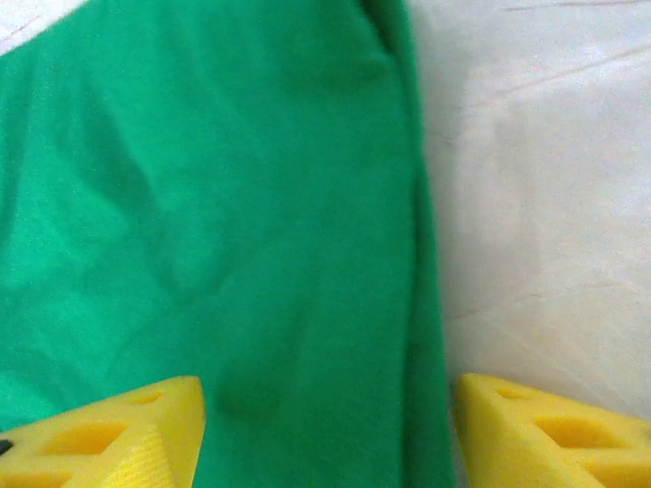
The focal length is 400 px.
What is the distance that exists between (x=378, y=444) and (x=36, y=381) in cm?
14.2

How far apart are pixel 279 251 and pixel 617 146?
75 mm

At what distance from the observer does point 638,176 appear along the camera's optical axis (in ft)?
0.227

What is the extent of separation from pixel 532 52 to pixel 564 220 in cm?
3.2

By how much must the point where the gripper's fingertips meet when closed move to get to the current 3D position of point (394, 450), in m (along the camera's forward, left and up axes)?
(0.001, -0.016, -0.013)

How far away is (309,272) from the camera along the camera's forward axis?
10.1 centimetres

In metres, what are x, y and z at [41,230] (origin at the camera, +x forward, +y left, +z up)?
(0.150, 0.106, 0.006)

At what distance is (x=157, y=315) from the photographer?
13.0 centimetres

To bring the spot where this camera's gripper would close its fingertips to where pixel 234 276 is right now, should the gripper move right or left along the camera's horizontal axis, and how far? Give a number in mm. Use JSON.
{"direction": "left", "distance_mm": 26}

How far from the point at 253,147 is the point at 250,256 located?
2.9 centimetres

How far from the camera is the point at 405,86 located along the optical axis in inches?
3.29

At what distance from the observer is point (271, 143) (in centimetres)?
10.3

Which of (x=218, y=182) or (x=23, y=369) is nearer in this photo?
(x=218, y=182)

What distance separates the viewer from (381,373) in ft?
0.307

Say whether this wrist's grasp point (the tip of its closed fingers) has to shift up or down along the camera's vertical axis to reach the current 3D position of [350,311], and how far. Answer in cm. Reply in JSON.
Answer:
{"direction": "up", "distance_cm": 1.9}

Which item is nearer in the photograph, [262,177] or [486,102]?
[486,102]

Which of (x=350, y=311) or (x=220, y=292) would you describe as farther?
(x=220, y=292)

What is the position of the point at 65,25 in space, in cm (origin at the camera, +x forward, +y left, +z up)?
(13.4, 8.6, 7.4)

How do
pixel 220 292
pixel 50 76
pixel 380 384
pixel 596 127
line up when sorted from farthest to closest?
pixel 50 76 → pixel 220 292 → pixel 380 384 → pixel 596 127

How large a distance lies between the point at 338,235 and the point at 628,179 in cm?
5.7

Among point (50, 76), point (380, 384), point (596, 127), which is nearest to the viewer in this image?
point (596, 127)

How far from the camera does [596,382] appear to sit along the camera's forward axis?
0.258 feet

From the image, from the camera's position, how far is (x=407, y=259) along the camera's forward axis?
89 millimetres

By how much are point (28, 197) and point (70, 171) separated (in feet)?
0.087

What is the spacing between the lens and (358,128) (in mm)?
91

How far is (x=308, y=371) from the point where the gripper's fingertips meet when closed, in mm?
11

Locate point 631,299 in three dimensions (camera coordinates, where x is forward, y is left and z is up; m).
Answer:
(0.073, -0.057, -0.010)
